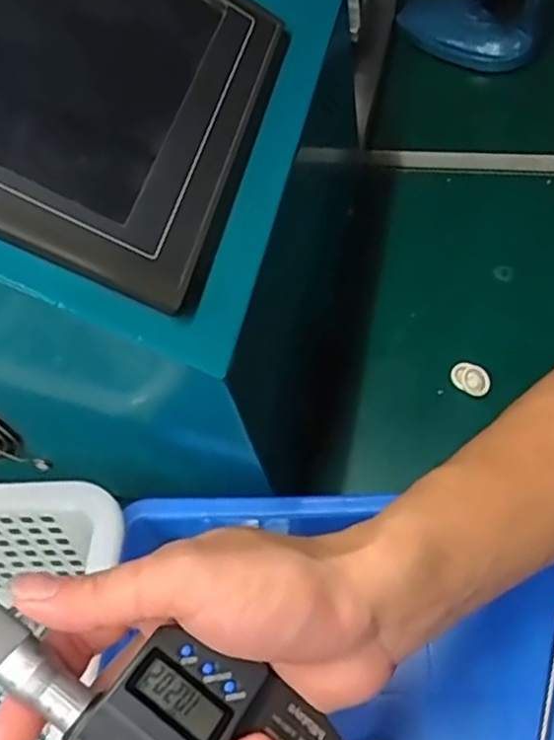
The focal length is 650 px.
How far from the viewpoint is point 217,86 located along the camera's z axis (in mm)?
313

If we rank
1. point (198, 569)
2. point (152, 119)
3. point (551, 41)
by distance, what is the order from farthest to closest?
point (551, 41), point (152, 119), point (198, 569)

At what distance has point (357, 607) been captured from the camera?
214 millimetres

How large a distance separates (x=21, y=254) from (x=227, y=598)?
0.138m

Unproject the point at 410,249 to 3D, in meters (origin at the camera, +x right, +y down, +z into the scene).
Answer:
(0.103, -0.092, 0.488)

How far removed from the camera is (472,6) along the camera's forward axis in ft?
1.936

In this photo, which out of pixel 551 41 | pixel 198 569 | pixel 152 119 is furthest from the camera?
pixel 551 41

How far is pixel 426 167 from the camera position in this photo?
546 millimetres

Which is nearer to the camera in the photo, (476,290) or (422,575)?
(422,575)

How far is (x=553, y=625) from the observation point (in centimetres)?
33.0

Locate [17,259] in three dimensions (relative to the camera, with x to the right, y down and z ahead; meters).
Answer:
(-0.091, -0.039, 0.239)

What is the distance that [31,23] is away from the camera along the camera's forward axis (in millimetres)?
278

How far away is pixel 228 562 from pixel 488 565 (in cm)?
10.1

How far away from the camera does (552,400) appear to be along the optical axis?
28.1 centimetres

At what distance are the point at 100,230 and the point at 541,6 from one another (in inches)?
21.25

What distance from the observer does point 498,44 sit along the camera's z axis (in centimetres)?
59.6

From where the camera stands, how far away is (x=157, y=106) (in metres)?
0.288

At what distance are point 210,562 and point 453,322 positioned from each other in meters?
0.301

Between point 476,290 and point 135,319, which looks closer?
point 135,319

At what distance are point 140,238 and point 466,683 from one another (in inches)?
10.52

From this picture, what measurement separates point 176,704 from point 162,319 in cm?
13.5

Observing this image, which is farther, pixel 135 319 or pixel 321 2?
pixel 321 2

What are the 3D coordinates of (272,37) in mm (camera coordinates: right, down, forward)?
(-2, -178, 346)
